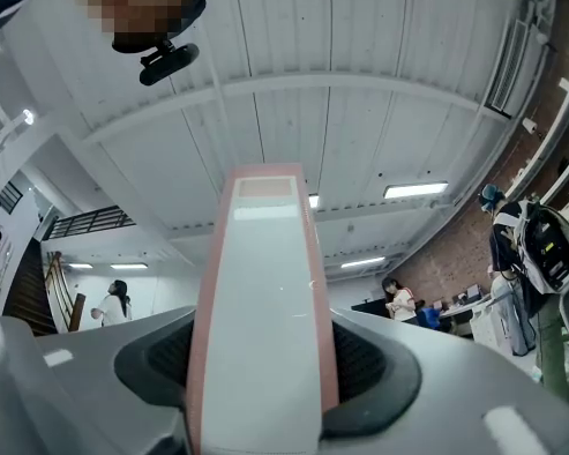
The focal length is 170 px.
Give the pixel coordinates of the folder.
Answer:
(262, 313)

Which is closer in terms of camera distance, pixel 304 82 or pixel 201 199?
pixel 304 82

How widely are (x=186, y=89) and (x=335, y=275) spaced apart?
549.5 cm

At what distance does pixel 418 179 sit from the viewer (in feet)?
8.54

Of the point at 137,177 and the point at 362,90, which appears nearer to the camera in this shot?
the point at 362,90

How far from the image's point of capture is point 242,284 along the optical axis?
3.49 inches

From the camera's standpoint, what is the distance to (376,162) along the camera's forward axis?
2241 mm

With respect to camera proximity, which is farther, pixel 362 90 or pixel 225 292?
pixel 362 90

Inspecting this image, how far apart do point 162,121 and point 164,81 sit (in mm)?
427

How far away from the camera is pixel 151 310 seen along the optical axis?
3.29 meters

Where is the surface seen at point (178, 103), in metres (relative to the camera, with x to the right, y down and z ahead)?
(-0.891, -1.075, 1.135)

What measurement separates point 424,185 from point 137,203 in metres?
4.27

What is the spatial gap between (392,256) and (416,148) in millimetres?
3760

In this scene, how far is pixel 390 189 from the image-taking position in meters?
2.16

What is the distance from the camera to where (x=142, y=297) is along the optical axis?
11.256 feet

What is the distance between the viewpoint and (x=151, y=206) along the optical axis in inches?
92.30

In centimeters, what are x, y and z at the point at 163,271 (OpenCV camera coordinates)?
(-306.9, 117.8, 379.6)

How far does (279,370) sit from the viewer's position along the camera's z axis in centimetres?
6.9
